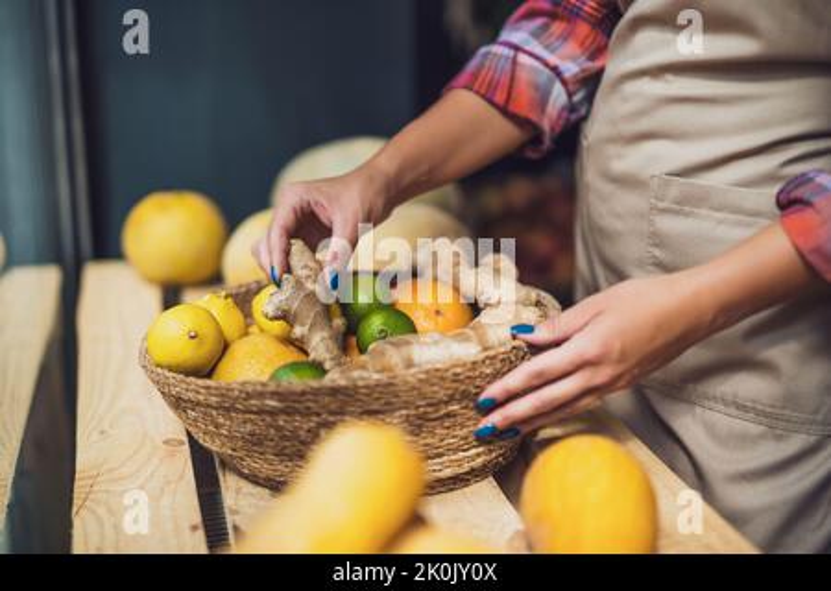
Question: For this image, determine the depth of the wicker basket. [mm] Leave out the unit.
Answer: 1156

